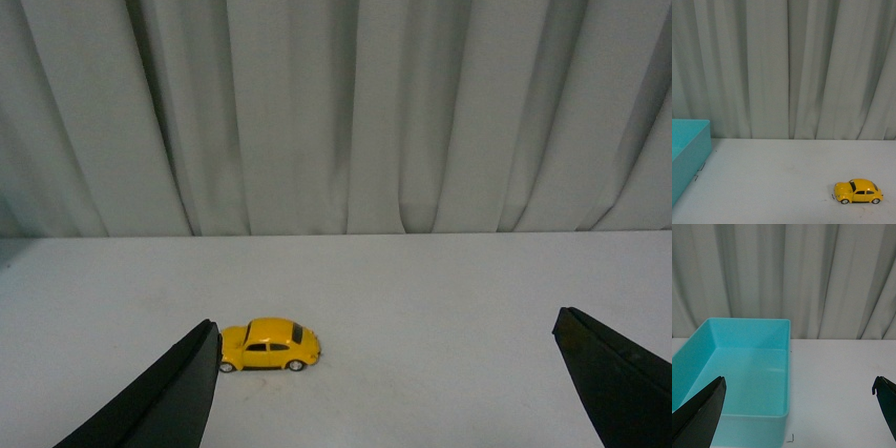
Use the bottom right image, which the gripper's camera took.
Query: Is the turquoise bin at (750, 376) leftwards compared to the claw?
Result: yes
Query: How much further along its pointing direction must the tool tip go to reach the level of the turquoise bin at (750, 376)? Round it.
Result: 11 in
